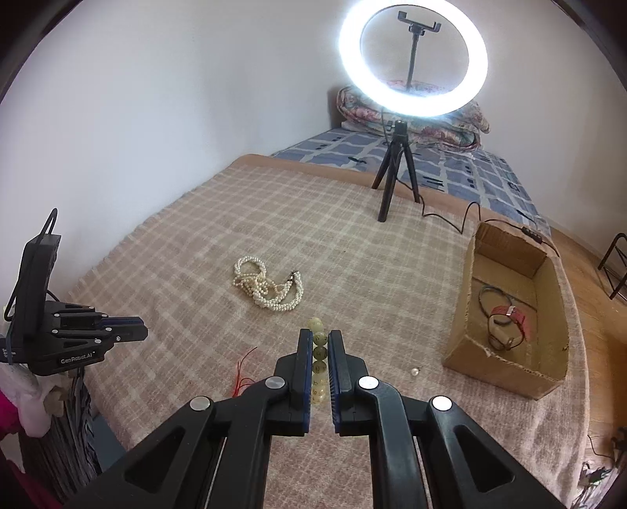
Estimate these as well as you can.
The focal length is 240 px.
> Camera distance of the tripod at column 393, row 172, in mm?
roughly 421 mm
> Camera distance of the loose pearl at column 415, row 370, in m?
roughly 0.236 m
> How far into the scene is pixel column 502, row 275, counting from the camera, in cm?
roughly 33.0 cm
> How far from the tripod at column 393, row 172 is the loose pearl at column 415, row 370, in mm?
roughly 357 mm
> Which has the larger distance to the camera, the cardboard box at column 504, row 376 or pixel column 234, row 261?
pixel column 234, row 261
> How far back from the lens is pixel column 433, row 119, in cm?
roughly 85.5 cm
